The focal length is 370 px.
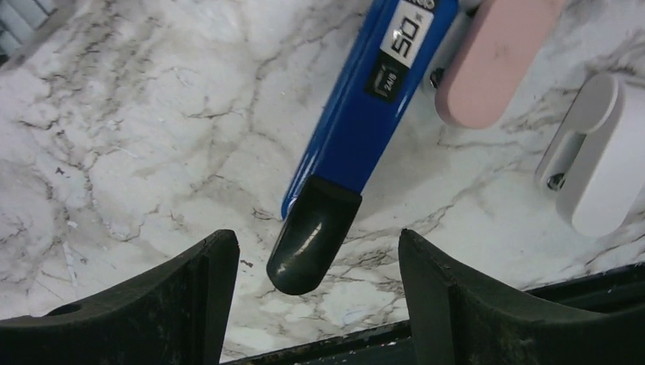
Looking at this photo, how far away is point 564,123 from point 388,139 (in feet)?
0.312

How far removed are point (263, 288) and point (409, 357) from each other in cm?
13.0

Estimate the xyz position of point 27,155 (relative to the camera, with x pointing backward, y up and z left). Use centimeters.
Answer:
(-24.5, 1.8, 19.3)

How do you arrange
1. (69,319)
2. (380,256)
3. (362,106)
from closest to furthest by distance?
(69,319), (362,106), (380,256)

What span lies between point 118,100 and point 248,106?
0.077m

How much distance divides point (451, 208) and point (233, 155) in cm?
12.9

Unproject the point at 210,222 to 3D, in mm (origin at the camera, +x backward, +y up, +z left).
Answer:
(-249, -27, 74)

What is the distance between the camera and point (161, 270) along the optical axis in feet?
0.331

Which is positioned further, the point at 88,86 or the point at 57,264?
the point at 57,264

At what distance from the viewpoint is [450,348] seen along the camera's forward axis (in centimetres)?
8.2

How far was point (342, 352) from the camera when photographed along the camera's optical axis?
0.992 ft

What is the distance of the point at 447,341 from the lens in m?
0.084

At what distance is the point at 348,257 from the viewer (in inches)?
9.63

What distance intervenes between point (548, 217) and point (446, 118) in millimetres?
111

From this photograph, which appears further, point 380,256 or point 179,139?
point 380,256

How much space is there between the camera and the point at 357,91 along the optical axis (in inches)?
5.61

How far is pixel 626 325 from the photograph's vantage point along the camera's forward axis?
0.037 metres

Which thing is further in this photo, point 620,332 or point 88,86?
point 88,86

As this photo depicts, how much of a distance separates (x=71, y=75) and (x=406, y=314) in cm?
25.8

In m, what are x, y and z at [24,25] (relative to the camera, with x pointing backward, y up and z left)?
(-0.197, 0.082, 0.155)

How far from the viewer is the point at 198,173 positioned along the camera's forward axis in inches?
9.01

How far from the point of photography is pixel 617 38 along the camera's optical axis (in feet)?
0.505

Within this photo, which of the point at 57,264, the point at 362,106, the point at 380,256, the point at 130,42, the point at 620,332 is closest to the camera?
the point at 620,332
